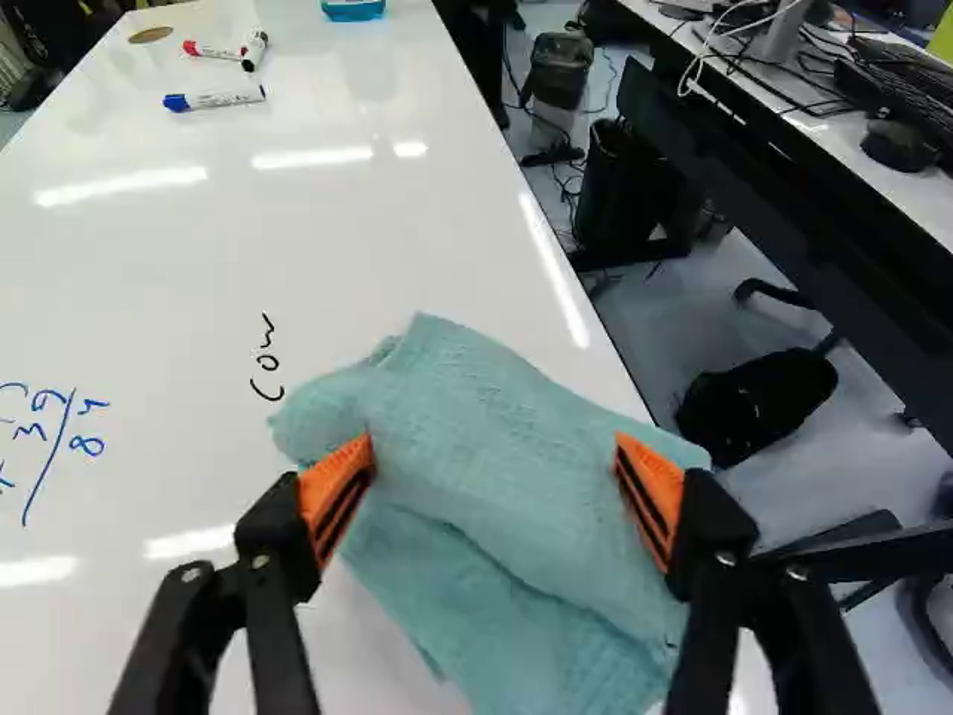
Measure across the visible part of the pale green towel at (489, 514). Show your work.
Real size: about 14.9 cm
Opposite edges: (418, 648), (558, 385)
Size in the image = sqrt((558 - 418)^2 + (648 - 385)^2) = 298 px
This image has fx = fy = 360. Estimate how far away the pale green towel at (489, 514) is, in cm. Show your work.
Depth = focal length * real size / size in the image = 360 * 14.9 / 298 = 18.0 cm
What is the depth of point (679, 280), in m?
1.393
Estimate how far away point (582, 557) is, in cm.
14.3
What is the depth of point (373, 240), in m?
0.314
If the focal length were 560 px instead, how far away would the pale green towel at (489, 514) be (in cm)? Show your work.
Depth = focal length * real size / size in the image = 560 * 14.9 / 298 = 28.0 cm
